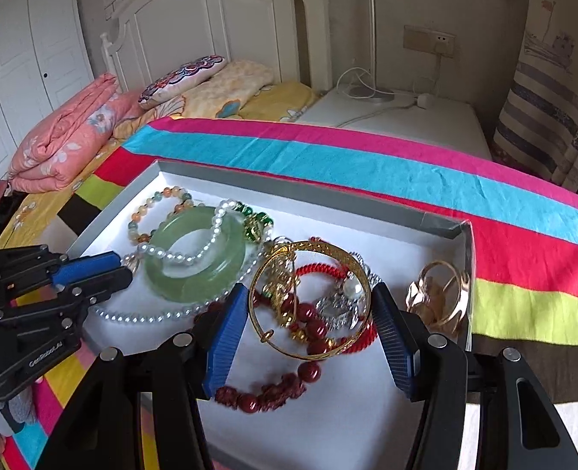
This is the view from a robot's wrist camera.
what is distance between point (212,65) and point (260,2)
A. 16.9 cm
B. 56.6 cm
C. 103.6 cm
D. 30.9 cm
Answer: D
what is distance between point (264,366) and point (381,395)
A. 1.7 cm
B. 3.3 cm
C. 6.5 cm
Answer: C
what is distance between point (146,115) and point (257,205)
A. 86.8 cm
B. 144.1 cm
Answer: A
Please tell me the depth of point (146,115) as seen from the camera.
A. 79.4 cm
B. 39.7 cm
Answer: A
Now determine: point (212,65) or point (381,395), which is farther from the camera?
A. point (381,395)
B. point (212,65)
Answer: B
